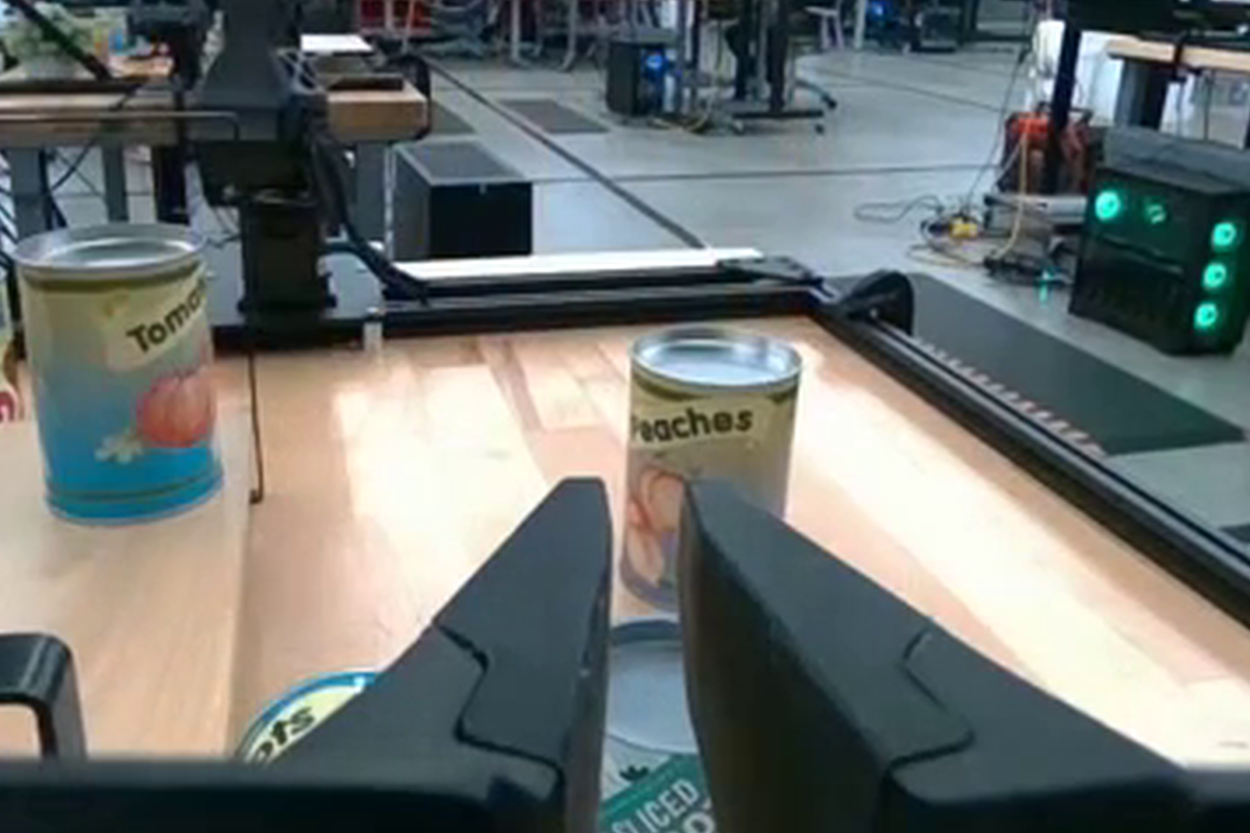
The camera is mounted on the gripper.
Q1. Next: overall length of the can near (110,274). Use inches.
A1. Approx. 4.5 inches.

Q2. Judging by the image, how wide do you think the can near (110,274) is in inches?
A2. Approx. 2.5 inches.

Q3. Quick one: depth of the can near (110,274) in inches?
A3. Approx. 15.7 inches.

